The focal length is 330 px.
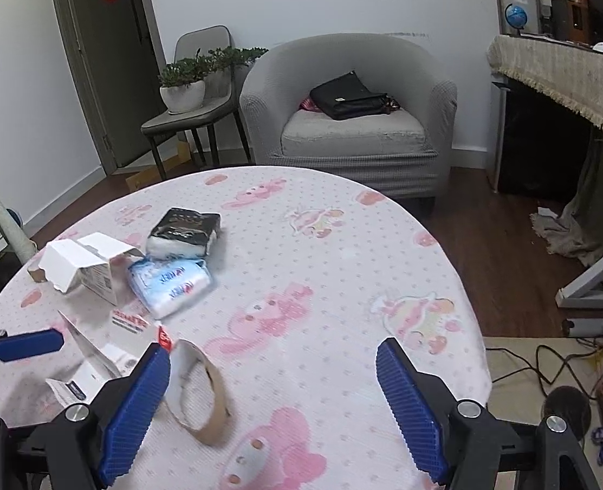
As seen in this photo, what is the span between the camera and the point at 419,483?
4.73 inches

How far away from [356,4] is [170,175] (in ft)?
4.414

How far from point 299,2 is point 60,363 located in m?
1.651

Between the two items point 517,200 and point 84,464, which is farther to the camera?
point 517,200

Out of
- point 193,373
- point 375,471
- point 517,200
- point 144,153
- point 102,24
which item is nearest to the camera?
point 375,471

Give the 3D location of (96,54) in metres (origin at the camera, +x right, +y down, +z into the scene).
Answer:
(-1.492, -1.459, 1.844)

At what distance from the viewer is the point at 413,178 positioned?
1.059 metres

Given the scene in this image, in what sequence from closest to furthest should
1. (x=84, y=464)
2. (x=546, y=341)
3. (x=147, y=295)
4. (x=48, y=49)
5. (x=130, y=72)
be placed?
(x=84, y=464) → (x=147, y=295) → (x=546, y=341) → (x=48, y=49) → (x=130, y=72)

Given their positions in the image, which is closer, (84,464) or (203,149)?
(84,464)

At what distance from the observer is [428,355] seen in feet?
0.592

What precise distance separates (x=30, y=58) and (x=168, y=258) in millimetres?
2339

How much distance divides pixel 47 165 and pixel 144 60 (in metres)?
1.267

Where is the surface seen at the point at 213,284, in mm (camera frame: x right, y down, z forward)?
(-70, 31, 259)

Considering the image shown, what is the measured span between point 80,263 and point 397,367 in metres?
0.238

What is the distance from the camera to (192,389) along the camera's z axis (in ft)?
0.591

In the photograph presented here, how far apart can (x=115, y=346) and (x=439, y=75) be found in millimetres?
1078

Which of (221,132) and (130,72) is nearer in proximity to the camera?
(221,132)

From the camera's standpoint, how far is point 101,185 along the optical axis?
2094 mm

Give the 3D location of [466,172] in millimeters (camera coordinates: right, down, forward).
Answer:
(824, -361, 1481)

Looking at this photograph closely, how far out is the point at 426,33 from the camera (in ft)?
4.015

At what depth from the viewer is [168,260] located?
26.1 cm

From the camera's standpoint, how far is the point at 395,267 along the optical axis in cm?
25.0

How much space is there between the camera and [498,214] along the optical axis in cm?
117.5
